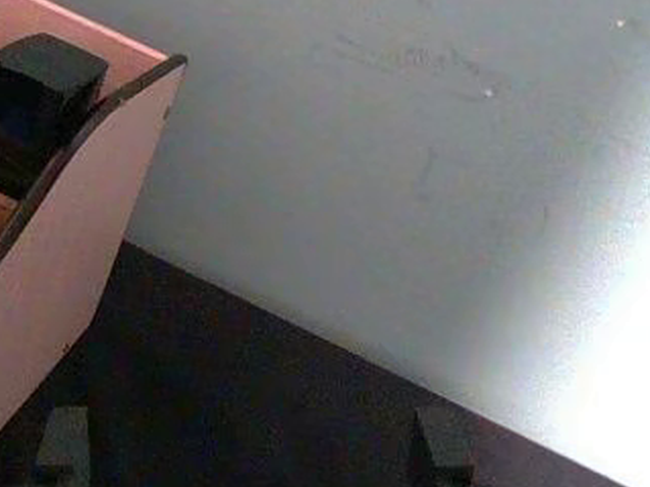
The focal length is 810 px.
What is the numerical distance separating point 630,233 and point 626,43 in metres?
0.093

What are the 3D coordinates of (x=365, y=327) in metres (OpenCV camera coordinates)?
(0.021, 0.045, 0.457)

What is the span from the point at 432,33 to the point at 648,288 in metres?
0.166

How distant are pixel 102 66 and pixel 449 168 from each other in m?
0.211

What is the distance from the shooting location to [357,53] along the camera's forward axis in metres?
0.392

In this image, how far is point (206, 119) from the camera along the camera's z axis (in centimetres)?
41.8

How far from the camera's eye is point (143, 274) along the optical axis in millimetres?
421

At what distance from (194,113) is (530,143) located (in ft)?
0.554

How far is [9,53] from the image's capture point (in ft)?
0.727

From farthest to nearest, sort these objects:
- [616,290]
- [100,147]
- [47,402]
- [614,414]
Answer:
[614,414] → [616,290] → [47,402] → [100,147]

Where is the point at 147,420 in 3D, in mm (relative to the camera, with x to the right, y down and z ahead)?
(-74, 74, 334)

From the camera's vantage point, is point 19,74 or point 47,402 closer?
point 19,74

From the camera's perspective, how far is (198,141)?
42.4 centimetres

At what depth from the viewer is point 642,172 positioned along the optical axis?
398 millimetres

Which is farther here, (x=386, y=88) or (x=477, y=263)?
(x=477, y=263)

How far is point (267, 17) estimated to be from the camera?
1.282 feet

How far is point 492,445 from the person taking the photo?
428 mm

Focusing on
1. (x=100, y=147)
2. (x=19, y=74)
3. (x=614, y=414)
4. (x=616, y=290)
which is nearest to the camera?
(x=19, y=74)

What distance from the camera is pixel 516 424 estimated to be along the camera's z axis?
18.36 inches

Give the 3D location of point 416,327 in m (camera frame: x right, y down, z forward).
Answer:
(0.048, 0.045, 0.451)

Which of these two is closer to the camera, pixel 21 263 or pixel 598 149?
pixel 21 263

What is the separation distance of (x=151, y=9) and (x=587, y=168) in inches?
8.98

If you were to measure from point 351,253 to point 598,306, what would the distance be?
12.6 centimetres
